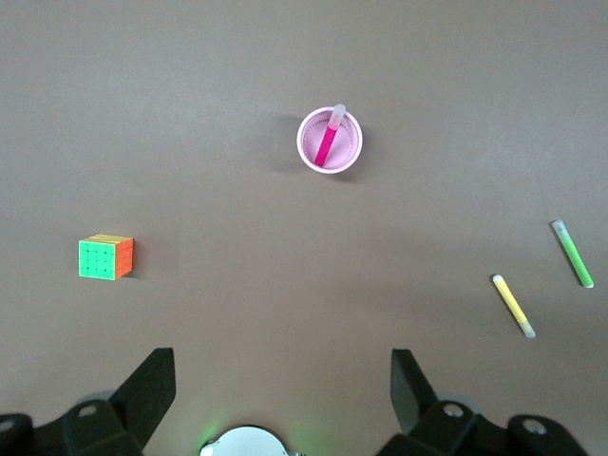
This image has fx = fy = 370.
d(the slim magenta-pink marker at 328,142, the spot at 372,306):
30 cm
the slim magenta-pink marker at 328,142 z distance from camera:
54 cm
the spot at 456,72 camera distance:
58 cm
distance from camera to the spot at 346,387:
68 cm
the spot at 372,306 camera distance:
65 cm
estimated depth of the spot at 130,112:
60 cm
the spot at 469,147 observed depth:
60 cm
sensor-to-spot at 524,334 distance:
66 cm
